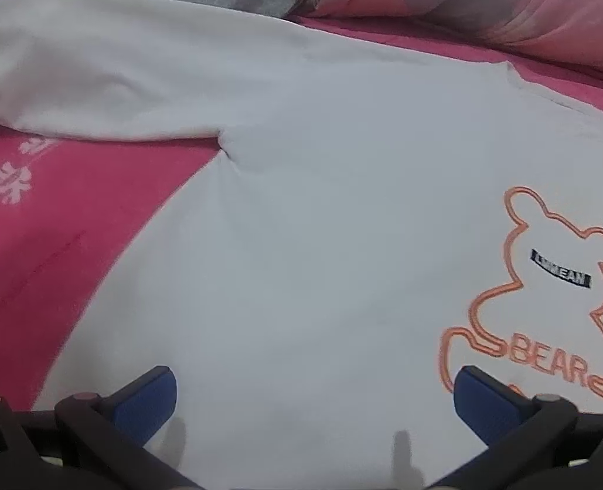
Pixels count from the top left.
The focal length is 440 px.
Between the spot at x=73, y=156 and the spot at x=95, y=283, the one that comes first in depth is the spot at x=95, y=283.
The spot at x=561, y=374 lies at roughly 21 cm from the camera.
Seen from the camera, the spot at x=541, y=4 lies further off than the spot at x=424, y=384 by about 15 cm.
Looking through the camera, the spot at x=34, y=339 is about 23 cm away.
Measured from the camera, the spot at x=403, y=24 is 47 cm away.
